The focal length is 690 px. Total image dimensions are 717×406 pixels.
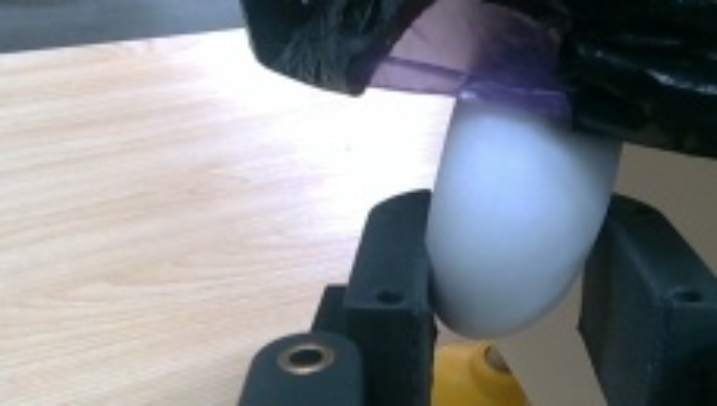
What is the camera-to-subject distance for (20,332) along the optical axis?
29.8 cm

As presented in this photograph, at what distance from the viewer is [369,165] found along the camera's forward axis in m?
0.417

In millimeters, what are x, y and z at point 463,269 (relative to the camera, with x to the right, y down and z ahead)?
(14, 9, 87)

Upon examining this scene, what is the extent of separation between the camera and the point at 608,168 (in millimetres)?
88

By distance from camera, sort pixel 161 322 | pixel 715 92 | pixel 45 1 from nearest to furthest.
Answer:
1. pixel 715 92
2. pixel 161 322
3. pixel 45 1

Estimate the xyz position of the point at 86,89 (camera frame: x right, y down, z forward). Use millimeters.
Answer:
(-169, -71, 455)

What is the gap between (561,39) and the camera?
78 mm

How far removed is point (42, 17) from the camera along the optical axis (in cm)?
178.1

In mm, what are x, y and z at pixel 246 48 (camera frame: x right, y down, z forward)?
(-81, -114, 521)

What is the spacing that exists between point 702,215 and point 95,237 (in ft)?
0.961

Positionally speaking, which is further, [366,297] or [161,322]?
[161,322]

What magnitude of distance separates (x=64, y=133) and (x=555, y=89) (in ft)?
1.257

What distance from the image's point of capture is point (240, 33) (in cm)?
53.8

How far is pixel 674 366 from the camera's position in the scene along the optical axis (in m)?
0.072

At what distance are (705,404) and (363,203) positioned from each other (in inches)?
12.48

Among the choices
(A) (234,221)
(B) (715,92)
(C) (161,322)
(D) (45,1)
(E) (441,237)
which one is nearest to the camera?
(B) (715,92)

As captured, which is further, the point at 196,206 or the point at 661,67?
the point at 196,206

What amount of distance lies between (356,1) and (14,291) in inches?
11.01

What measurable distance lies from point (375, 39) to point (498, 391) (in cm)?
20.8

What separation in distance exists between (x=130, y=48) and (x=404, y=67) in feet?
1.491

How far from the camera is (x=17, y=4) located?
5.992 ft

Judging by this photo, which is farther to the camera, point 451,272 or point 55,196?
point 55,196

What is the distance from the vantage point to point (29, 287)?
0.318 m
